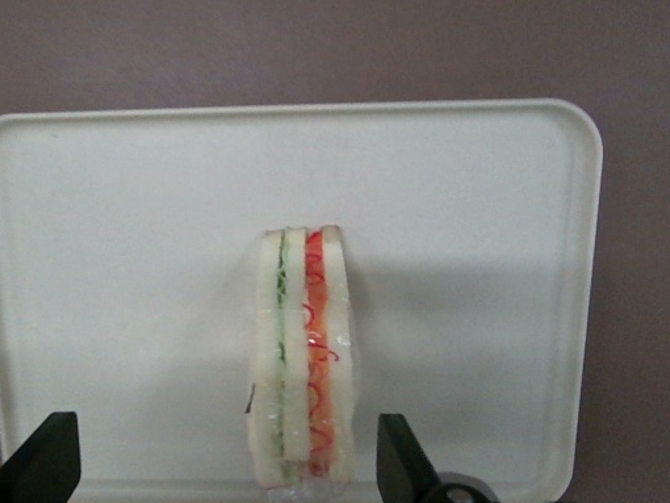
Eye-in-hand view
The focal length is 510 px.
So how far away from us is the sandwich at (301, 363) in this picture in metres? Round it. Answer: 0.26 metres
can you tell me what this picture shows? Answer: a plastic-wrapped sandwich with green and red fillings sits on a white tray, with a black gripper reaching in from the bottom.
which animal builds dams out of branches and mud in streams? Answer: beavers build dams out of branches and mud.
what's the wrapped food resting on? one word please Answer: tray
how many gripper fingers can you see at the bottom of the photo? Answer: there are two gripper fingers.
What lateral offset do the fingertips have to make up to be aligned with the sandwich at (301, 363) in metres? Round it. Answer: right by 0.03 metres
